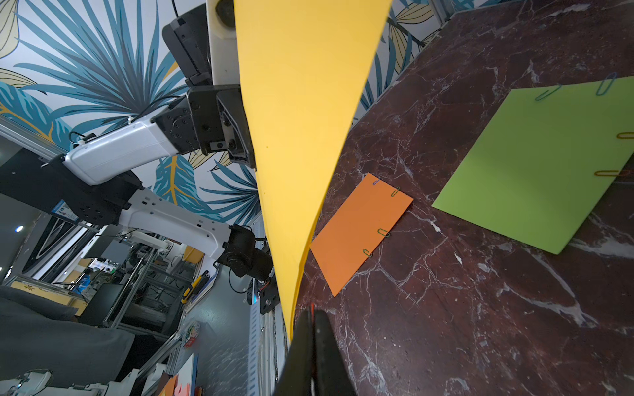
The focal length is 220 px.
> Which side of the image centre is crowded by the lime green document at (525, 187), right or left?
right
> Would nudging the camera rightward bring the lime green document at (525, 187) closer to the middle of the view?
yes
